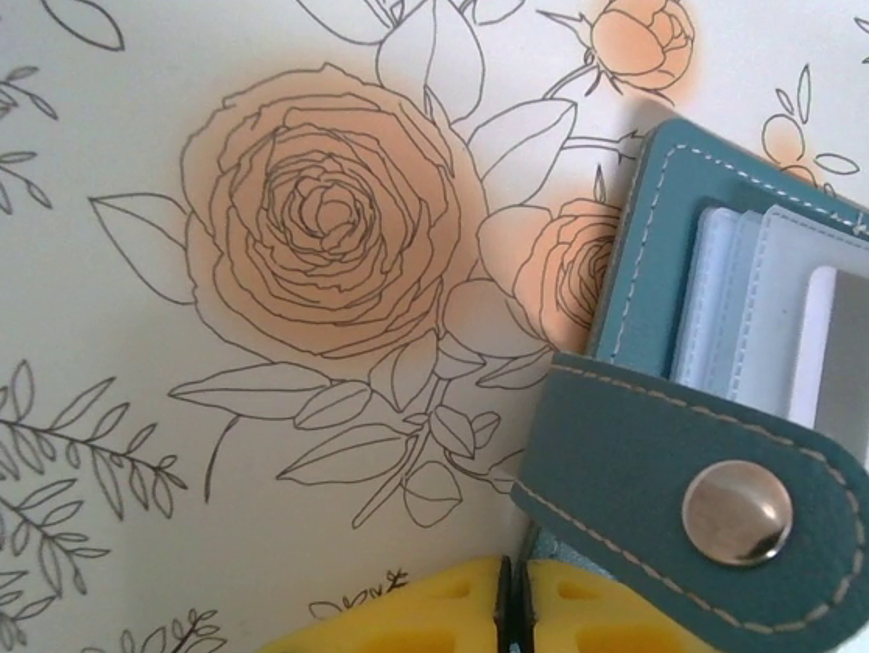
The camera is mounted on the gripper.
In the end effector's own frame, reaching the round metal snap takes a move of 2 cm right, 4 cm up and 3 cm back.
